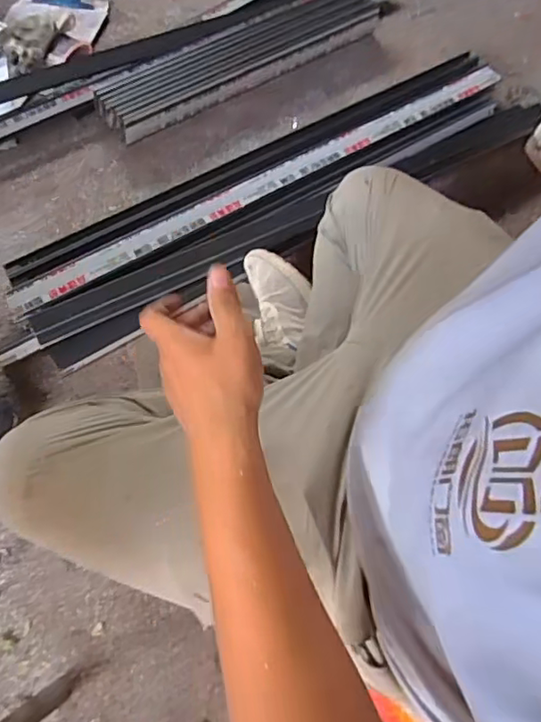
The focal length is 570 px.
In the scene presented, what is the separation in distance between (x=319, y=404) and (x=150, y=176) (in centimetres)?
66.1

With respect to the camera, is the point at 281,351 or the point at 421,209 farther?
the point at 281,351

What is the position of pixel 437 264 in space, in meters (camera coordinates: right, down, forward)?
(0.176, -0.115, 0.658)

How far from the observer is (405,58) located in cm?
126.4

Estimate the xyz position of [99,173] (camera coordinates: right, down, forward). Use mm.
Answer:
(-326, -359, 1004)

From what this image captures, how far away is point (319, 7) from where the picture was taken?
122.4 centimetres

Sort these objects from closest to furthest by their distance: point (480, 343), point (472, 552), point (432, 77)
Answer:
point (472, 552), point (480, 343), point (432, 77)

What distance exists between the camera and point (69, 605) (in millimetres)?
737

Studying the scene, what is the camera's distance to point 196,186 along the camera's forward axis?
967 mm

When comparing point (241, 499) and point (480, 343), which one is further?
point (241, 499)

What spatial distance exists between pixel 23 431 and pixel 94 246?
39.8 cm

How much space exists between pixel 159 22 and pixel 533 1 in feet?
3.10

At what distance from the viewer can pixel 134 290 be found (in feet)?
2.77

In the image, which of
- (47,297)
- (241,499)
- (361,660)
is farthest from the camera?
(47,297)

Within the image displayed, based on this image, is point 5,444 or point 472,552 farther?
point 5,444

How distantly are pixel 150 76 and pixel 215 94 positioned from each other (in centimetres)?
13.4

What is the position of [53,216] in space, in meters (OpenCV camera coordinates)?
(-0.389, -0.264, 0.949)

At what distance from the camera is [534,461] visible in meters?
0.24

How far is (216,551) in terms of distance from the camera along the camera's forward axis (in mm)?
358

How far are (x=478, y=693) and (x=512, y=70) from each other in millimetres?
1394

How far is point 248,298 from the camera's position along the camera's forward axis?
955 millimetres

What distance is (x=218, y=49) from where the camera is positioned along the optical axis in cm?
111.5

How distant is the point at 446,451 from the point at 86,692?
0.61 metres
